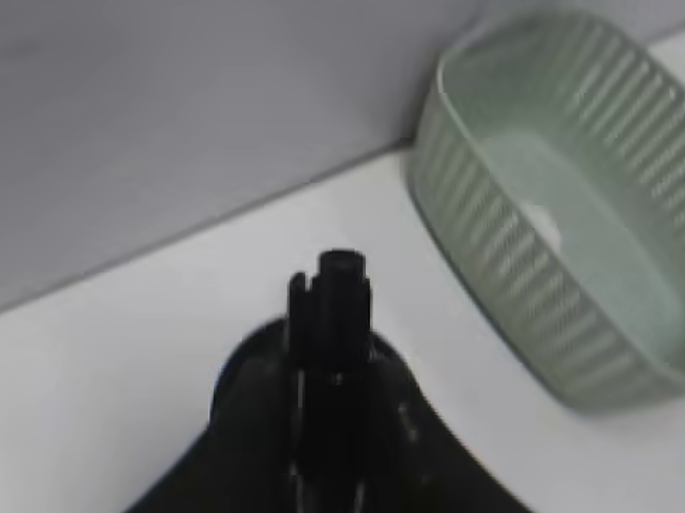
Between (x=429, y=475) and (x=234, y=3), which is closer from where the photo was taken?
(x=429, y=475)

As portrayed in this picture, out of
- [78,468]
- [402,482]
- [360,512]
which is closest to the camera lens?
[402,482]

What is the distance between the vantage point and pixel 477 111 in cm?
44.1

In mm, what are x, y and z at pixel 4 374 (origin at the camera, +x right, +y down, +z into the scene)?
(-163, 57, 331)

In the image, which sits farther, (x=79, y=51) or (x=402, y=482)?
(x=79, y=51)

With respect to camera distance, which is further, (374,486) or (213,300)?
(213,300)

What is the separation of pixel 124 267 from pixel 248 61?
0.143 metres

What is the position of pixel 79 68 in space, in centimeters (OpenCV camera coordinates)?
(-9.3, -6.7, 24.0)

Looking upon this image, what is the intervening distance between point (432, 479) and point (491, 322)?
34.0 cm

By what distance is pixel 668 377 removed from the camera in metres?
0.315

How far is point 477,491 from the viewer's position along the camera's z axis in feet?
0.264

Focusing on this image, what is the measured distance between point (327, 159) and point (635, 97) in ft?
0.636

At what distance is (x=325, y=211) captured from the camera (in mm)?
422

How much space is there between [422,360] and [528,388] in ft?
0.204

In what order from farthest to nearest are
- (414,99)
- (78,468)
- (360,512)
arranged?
(414,99)
(78,468)
(360,512)

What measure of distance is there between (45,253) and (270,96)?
13.1 cm

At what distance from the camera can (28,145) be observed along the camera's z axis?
0.259m

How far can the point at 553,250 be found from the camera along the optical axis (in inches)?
13.15

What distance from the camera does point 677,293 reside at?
449 mm

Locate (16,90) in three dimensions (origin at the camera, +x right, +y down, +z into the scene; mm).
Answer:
(-113, -57, 233)

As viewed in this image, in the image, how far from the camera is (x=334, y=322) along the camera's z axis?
0.361ft

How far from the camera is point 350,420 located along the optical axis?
0.117 metres

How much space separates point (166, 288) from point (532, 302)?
0.634 feet
